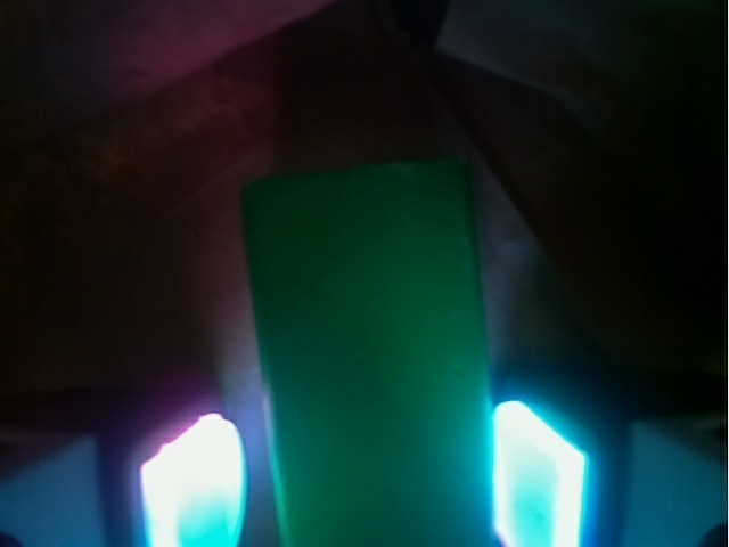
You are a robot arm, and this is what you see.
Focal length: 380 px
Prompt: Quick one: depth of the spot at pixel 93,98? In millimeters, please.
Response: Approximately 82 millimeters.

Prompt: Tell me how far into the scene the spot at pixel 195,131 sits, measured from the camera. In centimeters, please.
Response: Approximately 8.3 centimeters.

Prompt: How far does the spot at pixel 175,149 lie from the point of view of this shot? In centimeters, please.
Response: Approximately 8.3 centimeters.

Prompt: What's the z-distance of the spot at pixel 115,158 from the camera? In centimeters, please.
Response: Approximately 8.3 centimeters.

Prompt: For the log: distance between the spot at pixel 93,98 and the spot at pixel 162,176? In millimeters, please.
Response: Approximately 25 millimeters.

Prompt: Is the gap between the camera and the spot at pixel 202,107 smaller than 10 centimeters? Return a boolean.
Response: True

